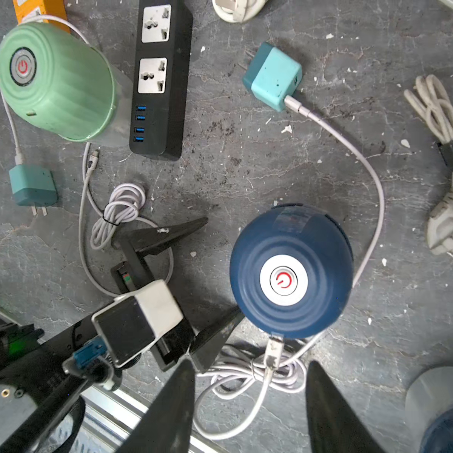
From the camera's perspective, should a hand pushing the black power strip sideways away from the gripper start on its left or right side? Right.
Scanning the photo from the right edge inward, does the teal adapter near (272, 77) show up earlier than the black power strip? Yes.
